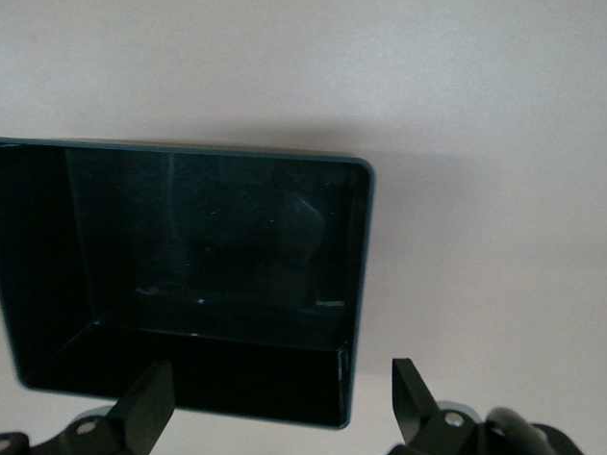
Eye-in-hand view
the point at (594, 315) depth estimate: 378 millimetres
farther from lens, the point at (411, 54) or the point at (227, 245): the point at (227, 245)
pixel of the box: (209, 257)
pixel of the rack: rack not visible
